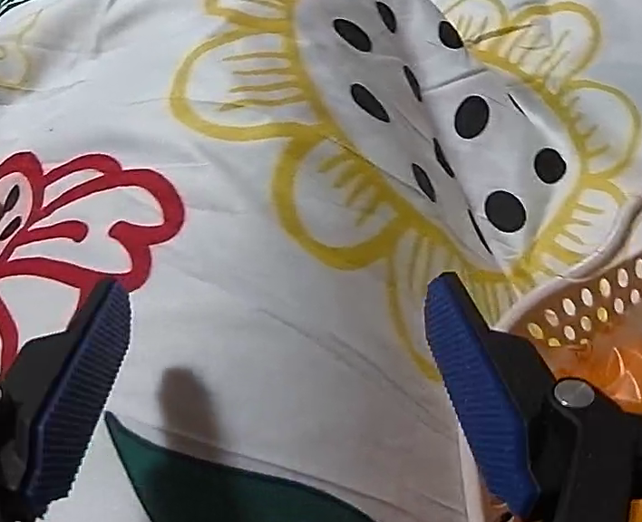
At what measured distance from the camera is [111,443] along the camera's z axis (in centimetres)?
12.8

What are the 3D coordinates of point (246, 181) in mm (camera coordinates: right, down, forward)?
(-23, -24, 169)

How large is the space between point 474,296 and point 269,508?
0.379ft

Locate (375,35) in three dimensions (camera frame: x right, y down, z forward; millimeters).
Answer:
(26, -100, 236)

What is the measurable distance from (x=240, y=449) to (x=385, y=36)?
193 millimetres

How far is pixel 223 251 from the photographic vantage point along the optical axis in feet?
0.514

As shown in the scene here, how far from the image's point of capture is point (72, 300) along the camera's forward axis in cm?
15.7

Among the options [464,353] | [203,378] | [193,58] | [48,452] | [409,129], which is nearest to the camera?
[48,452]

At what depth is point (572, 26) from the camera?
0.251m

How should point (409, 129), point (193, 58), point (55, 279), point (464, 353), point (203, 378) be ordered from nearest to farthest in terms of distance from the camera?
point (464, 353), point (203, 378), point (55, 279), point (193, 58), point (409, 129)

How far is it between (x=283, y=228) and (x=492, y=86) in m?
0.151

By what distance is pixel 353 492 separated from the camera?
0.443 feet

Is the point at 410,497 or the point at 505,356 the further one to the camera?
the point at 410,497

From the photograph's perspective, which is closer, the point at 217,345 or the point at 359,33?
the point at 217,345

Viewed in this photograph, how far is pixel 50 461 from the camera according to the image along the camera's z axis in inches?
3.01

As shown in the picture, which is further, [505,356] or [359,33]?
[359,33]

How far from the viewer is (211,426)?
5.19 inches

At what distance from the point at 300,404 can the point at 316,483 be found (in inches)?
0.84

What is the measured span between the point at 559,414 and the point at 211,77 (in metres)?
0.162

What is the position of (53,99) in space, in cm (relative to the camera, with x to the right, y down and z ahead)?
(-12.4, -7.1, 22.9)

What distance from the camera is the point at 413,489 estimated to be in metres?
0.149

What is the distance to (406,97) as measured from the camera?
0.234 m
